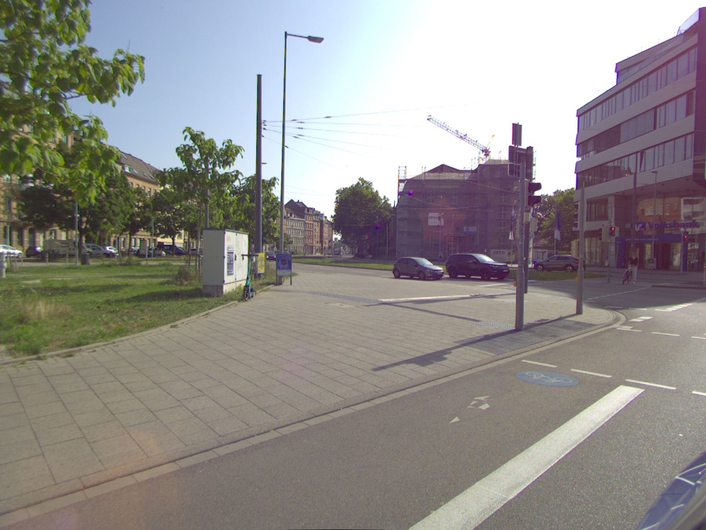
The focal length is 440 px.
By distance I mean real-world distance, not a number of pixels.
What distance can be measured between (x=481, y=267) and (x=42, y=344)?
2657 cm

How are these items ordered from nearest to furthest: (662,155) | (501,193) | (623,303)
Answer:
(623,303) → (662,155) → (501,193)

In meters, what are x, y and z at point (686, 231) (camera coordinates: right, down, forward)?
(34.00, -3.27, 45.97)

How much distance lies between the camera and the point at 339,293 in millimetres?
14752

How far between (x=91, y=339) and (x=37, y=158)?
2.94 meters

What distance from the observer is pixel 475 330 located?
8.77 m

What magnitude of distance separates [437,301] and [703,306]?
29.1ft

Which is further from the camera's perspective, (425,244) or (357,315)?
(425,244)

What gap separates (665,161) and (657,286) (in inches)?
1089

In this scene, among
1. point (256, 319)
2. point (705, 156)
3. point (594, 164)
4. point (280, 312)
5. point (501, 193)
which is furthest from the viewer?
point (501, 193)

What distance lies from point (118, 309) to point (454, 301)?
30.2 feet

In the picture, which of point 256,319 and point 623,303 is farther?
point 623,303

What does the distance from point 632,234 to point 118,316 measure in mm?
55156

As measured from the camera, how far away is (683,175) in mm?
40846

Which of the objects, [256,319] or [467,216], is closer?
[256,319]

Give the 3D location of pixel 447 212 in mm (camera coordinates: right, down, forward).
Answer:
(15010, -8038, 70169)

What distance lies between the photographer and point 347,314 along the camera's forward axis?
9937mm

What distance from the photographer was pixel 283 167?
18.0 metres

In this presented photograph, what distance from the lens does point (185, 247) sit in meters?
16.5

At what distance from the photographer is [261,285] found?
52.3 ft

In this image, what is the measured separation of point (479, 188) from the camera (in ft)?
220

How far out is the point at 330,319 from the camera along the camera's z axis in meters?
9.11

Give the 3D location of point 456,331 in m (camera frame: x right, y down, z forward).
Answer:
(2.03, 1.24, 8.68)
